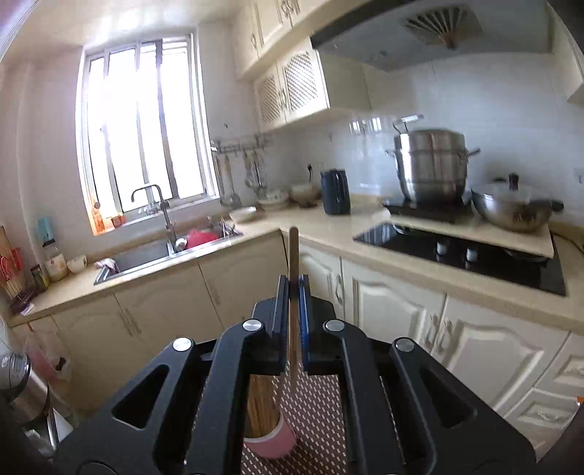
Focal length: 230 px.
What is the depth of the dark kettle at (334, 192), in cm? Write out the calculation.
True span ≈ 14.3 cm
Opposite edges: (321, 194), (349, 191)
Apparent span = √((349 − 321)² + (194 − 191)²) = 28 px
Depth = focal length × true span ÷ apparent span = 230 × 14.3 ÷ 28 = 117.5 cm
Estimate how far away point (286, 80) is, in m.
1.140
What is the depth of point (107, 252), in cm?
109.3
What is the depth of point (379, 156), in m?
1.198
